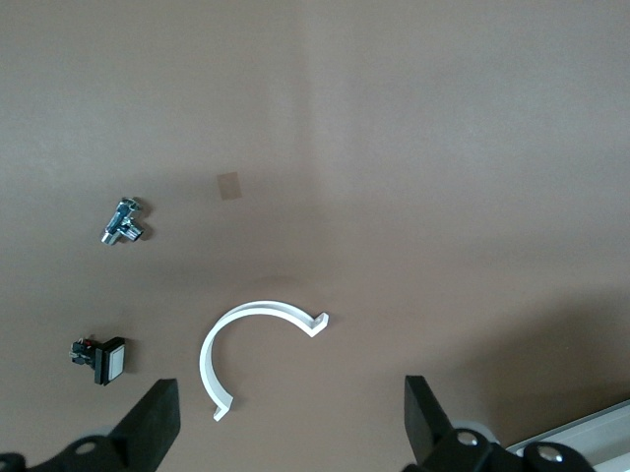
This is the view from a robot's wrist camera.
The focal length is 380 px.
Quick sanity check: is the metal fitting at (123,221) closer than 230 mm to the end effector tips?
no
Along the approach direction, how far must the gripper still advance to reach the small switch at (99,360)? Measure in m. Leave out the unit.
0.281
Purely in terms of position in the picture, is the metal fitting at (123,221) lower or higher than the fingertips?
higher
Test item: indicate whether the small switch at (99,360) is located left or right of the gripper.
left
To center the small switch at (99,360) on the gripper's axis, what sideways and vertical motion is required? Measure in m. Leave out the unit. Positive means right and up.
[-0.252, -0.107]
